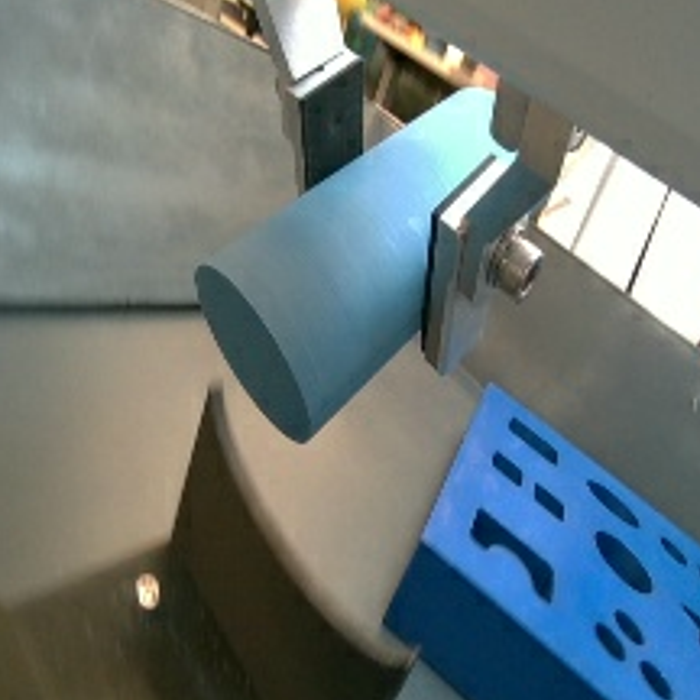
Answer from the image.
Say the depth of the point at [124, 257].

37.6 cm.

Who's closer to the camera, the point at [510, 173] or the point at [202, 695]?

The point at [510, 173].

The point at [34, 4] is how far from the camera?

35.8 cm.

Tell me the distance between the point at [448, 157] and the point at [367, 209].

2.7 cm.

